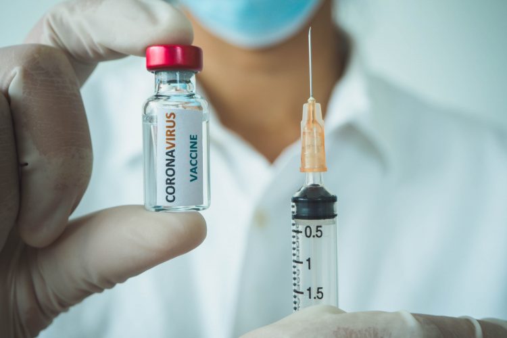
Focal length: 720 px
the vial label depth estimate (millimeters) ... 161
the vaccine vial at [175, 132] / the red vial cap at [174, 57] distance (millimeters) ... 17
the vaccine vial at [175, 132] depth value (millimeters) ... 160
